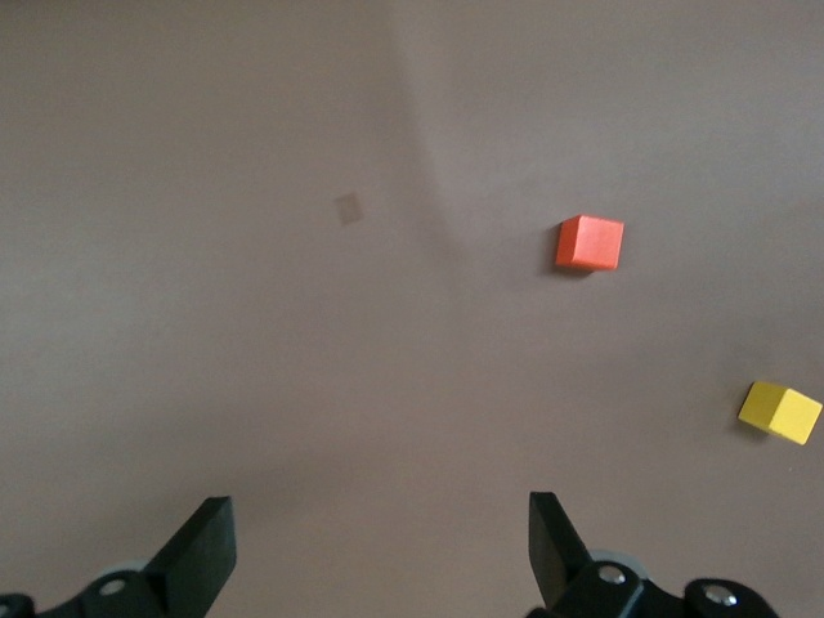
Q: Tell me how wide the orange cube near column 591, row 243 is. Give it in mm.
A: 66 millimetres
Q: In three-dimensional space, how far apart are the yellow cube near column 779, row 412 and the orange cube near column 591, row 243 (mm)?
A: 286 millimetres
